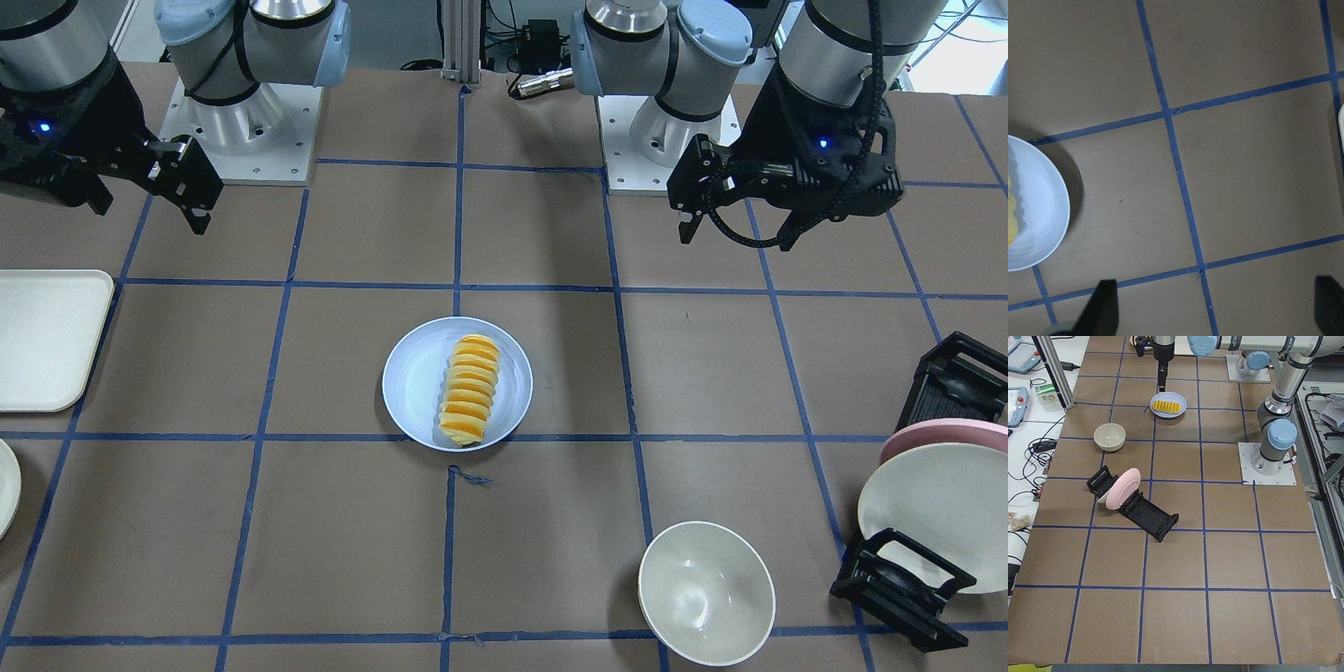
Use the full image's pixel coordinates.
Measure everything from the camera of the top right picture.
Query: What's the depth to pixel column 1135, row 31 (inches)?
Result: 17.2 in.
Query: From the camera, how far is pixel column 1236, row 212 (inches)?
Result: 19.0 in.
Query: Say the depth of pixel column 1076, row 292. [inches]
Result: 20.2 in.
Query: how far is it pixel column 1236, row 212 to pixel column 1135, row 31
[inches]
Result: 11.5 in.
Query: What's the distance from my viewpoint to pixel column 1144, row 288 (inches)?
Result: 20.1 in.
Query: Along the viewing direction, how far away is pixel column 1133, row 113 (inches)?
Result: 18.0 in.
